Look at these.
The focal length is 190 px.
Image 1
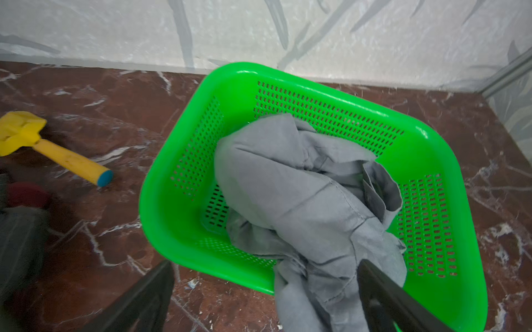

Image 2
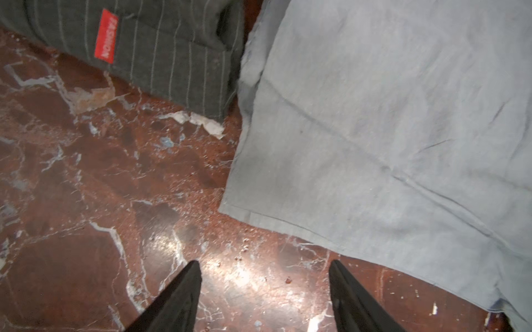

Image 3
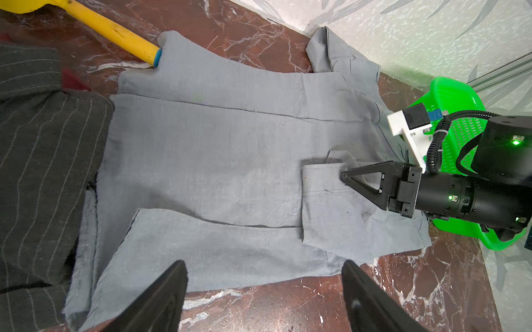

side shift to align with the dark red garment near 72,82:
Left 215 millimetres
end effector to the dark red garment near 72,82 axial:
169 millimetres
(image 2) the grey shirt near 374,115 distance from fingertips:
168 millimetres
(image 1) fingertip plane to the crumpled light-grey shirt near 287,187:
97 millimetres
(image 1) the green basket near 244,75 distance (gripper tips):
263 millimetres
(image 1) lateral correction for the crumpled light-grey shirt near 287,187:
Right 25 millimetres
